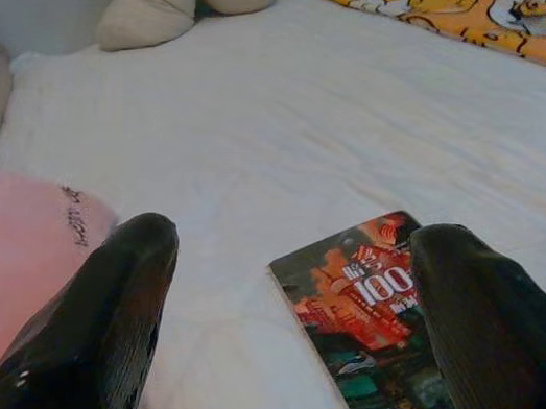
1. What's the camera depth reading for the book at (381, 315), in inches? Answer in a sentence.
Its depth is about 12.8 inches.
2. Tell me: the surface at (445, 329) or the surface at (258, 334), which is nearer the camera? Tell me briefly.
The surface at (445, 329).
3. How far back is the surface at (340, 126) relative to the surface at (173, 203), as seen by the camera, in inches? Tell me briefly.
Just about 3.1 inches.
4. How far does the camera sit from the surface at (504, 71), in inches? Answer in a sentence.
It's 24.0 inches away.
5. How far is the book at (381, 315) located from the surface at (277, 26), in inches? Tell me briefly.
Looks like 29.2 inches.
